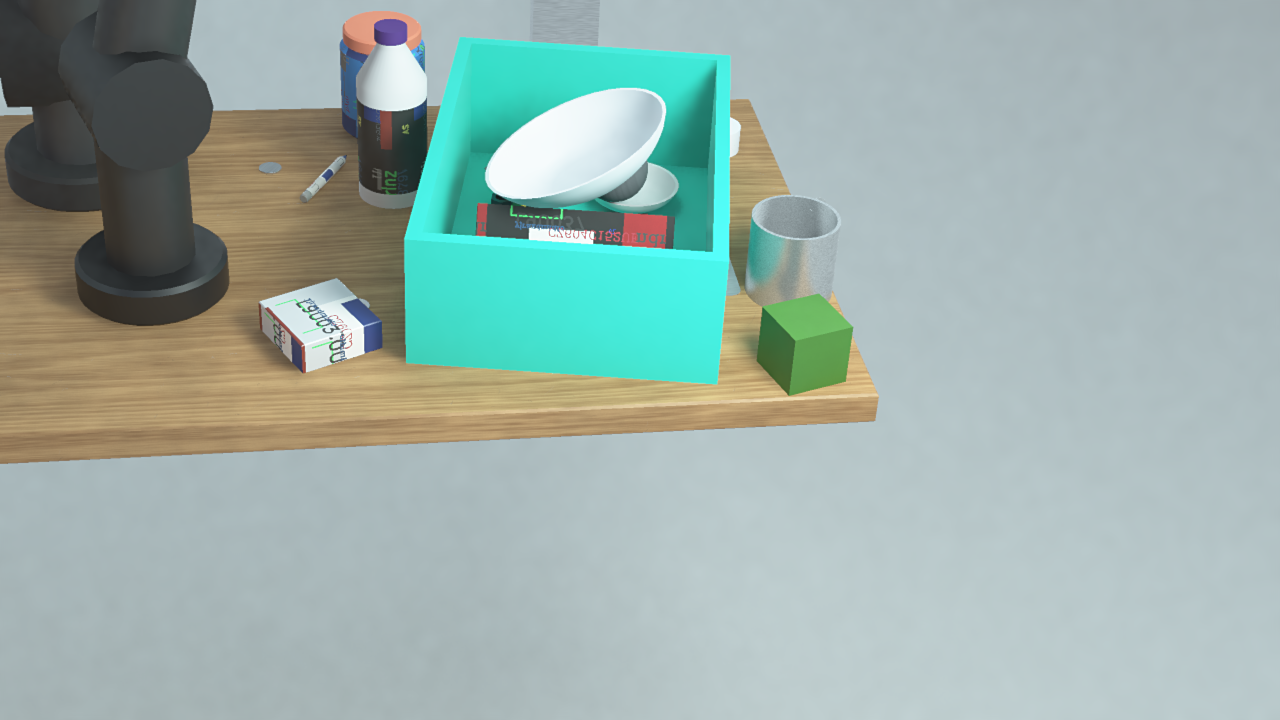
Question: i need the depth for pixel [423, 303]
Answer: About 1.61 meters

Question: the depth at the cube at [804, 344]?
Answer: About 1.61 meters

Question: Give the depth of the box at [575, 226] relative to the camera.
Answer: About 1.69 meters

